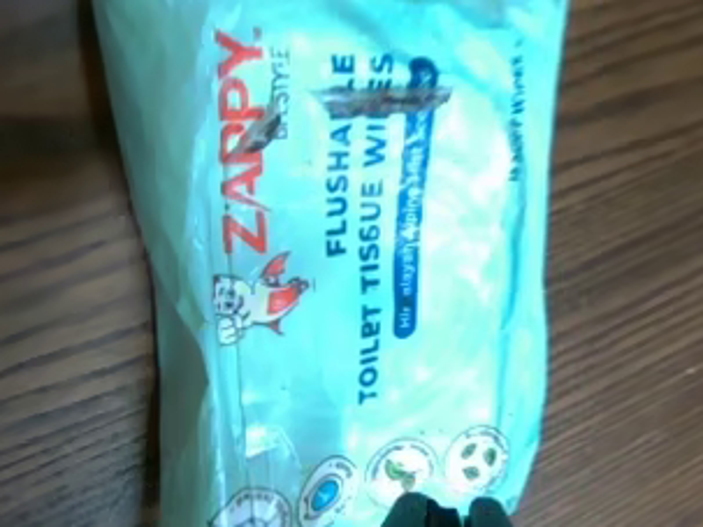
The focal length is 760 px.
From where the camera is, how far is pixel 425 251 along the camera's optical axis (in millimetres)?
130

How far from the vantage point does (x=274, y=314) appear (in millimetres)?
123

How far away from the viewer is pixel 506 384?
0.472ft

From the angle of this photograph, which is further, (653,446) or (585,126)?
(653,446)

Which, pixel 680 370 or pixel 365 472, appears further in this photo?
pixel 680 370

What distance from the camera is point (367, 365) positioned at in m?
0.133

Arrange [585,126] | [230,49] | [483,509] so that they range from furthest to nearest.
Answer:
1. [585,126]
2. [230,49]
3. [483,509]

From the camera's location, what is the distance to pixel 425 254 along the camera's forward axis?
5.12 inches

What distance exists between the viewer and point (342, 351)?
0.130 meters

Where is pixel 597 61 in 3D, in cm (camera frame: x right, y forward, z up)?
(5.3, 15.8, 4.4)

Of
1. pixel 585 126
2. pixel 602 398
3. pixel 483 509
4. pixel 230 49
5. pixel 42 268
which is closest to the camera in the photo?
pixel 483 509

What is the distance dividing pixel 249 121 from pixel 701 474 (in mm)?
168

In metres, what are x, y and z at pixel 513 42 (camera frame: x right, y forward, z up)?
(0.027, 0.122, 0.037)

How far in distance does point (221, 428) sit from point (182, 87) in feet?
0.175

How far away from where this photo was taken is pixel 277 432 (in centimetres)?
12.9

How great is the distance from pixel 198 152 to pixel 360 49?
0.093 ft

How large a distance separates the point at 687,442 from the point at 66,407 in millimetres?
157

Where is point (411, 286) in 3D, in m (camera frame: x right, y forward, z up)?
(0.011, 0.131, -0.004)

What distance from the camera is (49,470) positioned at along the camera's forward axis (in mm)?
142

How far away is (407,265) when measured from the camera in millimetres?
130

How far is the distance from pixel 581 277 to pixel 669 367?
4.2cm

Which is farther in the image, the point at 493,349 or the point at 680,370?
the point at 680,370

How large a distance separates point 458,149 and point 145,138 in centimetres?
4.9
